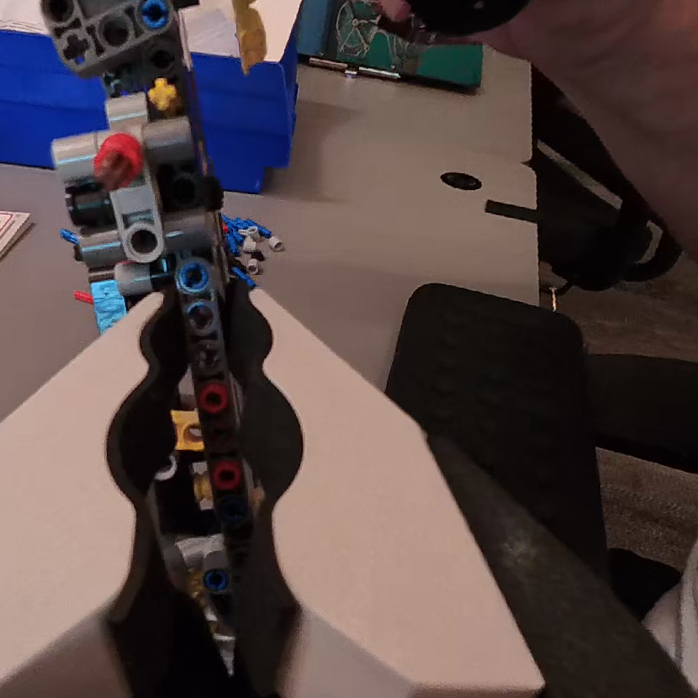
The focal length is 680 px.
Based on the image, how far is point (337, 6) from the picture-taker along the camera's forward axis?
0.93 meters

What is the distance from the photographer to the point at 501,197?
2.019 feet

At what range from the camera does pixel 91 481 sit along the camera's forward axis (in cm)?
8.2

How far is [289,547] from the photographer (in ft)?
0.26

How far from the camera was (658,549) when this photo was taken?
129.0 cm

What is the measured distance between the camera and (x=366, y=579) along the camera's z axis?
0.250ft

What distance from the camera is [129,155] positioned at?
111mm

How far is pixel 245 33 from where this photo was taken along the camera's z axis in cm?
17.2
